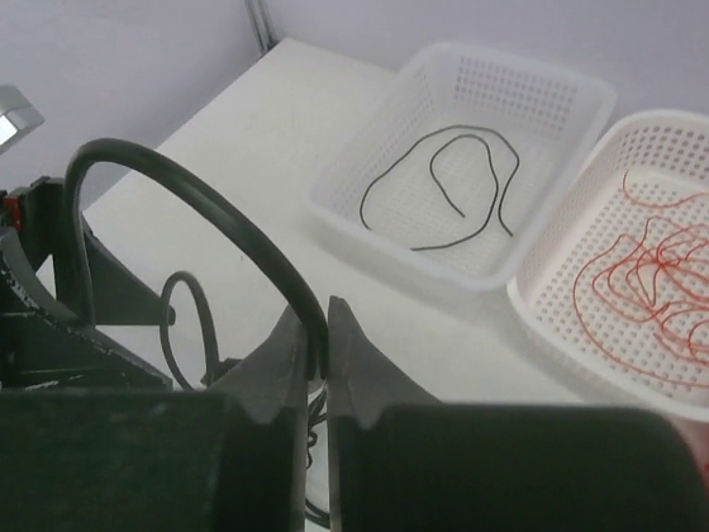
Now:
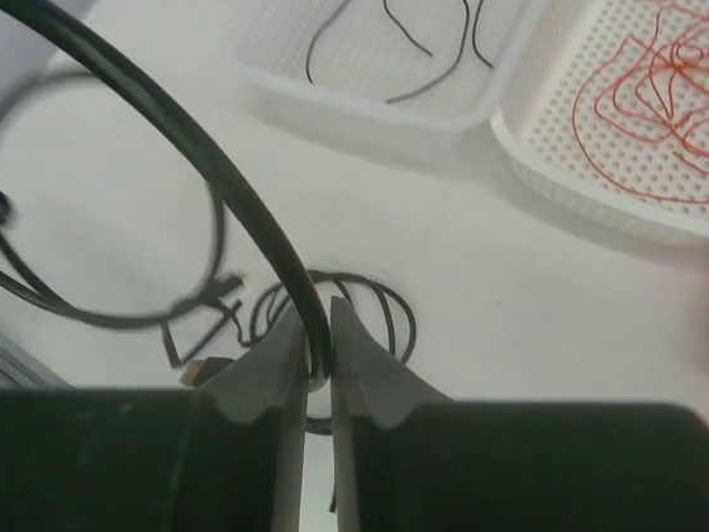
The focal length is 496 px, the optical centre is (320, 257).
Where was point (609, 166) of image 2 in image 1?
[600, 335]
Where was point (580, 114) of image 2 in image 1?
[580, 288]
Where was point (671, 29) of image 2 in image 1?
[658, 232]
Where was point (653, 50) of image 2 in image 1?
[643, 246]
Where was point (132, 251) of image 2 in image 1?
[187, 333]
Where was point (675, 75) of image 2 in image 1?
[659, 270]
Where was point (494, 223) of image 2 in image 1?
[500, 366]
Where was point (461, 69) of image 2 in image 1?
[487, 232]
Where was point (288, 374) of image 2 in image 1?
on the gripper
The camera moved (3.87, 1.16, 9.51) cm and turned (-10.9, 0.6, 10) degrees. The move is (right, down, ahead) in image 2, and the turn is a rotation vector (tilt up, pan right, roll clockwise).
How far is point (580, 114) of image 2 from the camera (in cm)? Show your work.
Same point in image 1: (580, 288)
Lens distortion: small
Corrected for the turn = (580, 288) rotated by (10.9, -0.6, -10) degrees = (570, 148)
Shift in y = 148 - 114 = 34 px
Pixels from centre = 148 - 257 = -109 px
Depth = (focal length * move down - pixels from centre * move ahead) / shift = (496 * 1.16 - (-109) * 9.51) / 34 = (575.36 - (-1036.59)) / 34 = 1611.95 / 34 = 47.4 cm
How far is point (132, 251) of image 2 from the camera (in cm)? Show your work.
Same point in image 1: (187, 333)
Lens distortion: small
Corrected for the turn = (187, 333) rotated by (10.9, -0.6, -10) degrees = (190, 261)
Shift in x = 190 - 132 = 58 px
Pixels from centre = 190 - 320 = -130 px
Depth = (focal length * move right - pixels from centre * move ahead) / shift = (496 * 3.87 - (-130) * 9.51) / 58 = (1919.52 - (-1236.3)) / 58 = 3155.82 / 58 = 54.4 cm
